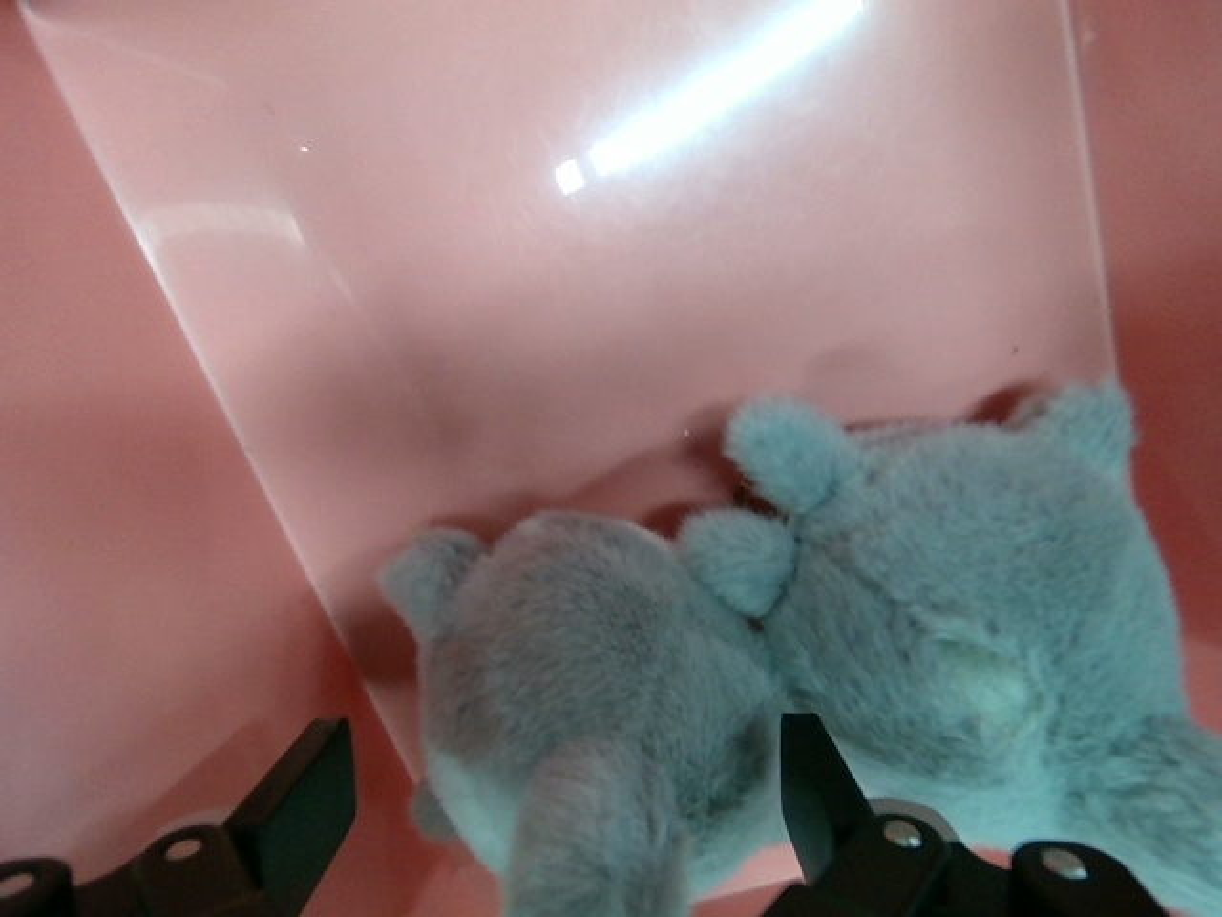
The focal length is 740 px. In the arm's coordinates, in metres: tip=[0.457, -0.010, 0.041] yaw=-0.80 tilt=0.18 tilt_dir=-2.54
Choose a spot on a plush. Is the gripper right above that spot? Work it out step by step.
Plush: pixel (948, 591)
Going straight down, the gripper lands at: (579, 629)
Offset right in the picture ≈ 0.071 m
Offset up in the picture ≈ 0.043 m
Picture right, in the arm's axes = (cos(yaw), sin(yaw)) = (cos(-0.80), sin(-0.80)) = (0.697, -0.717)
Picture up, in the arm's axes = (-sin(yaw), cos(yaw)) = (0.717, 0.697)
Move = offset right · picture right + offset up · picture up = 0.071 · (0.697, -0.717) + 0.043 · (0.717, 0.697) = (0.080, -0.021) m
Target = tip + move = (0.457, -0.010) + (0.080, -0.021) = (0.537, -0.031) m
Distance to move = √(0.080² + (-0.021)²) = 0.083 m
Lined up (within 0.02 m)? 0.083 ≥ 0.02, so no
